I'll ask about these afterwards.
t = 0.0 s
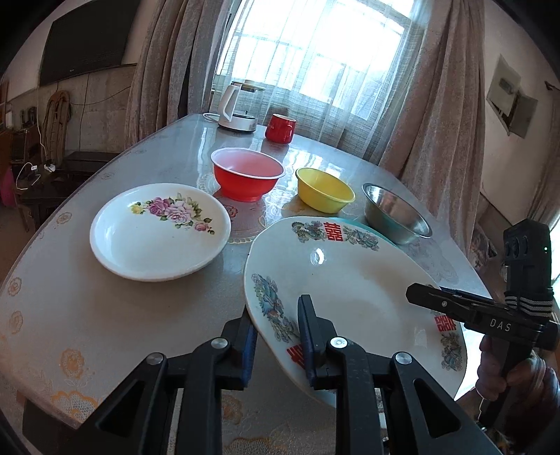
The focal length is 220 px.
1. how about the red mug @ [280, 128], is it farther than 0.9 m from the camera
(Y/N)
N
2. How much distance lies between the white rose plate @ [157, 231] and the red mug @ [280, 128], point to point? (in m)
around 0.533 m
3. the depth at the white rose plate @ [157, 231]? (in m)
around 0.216 m
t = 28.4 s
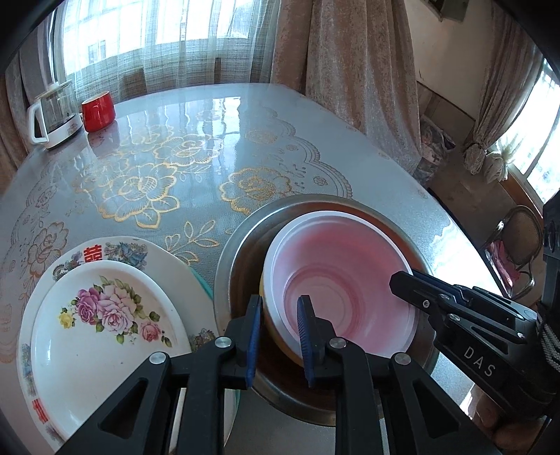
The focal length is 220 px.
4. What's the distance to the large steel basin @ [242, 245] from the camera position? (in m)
around 0.139 m
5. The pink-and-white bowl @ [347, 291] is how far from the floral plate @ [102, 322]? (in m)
around 0.206 m
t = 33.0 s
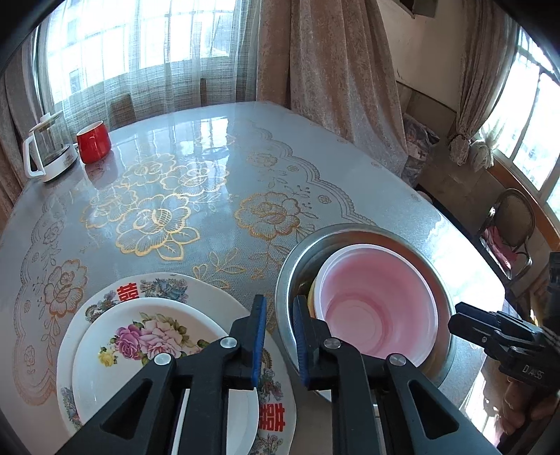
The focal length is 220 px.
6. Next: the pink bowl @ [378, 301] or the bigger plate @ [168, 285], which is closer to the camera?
the bigger plate
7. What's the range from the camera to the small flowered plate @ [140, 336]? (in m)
around 0.143 m
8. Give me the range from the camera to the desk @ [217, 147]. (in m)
around 0.400 m
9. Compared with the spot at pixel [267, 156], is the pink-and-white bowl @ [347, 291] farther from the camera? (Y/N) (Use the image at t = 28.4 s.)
N
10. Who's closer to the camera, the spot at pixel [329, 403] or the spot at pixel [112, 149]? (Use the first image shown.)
the spot at pixel [329, 403]
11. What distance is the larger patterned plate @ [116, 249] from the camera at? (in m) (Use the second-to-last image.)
around 0.138 m
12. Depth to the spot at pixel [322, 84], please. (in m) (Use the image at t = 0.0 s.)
around 0.909 m
